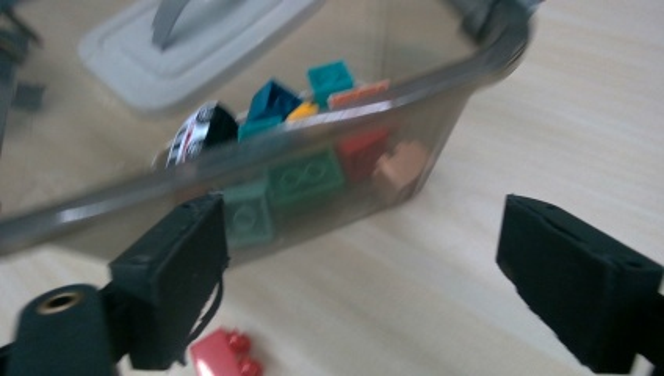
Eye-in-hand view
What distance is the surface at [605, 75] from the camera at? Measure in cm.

28.0 cm

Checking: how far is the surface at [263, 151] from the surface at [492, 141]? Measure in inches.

8.2 in

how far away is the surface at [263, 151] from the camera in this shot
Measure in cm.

11.2 cm

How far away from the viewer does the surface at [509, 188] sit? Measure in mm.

238 mm

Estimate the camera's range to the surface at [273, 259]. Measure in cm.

22.7 cm

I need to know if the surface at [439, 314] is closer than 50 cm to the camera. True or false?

true

